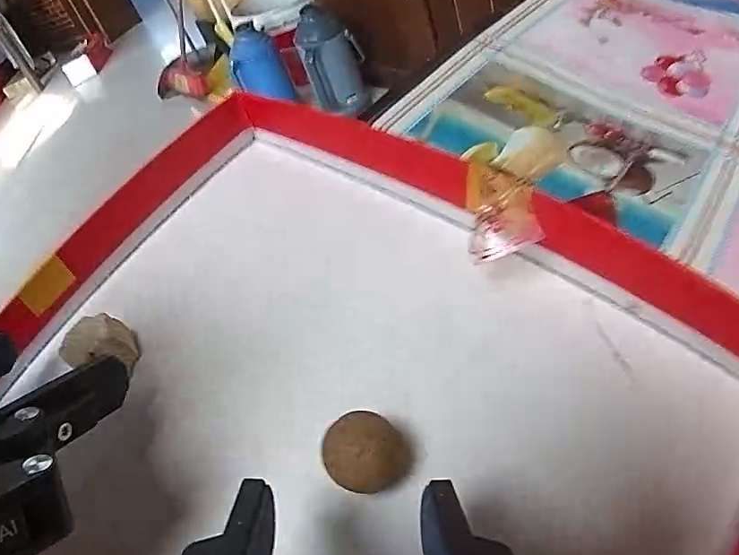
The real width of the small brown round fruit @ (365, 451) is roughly 2 cm.
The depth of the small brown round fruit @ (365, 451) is 14 cm.
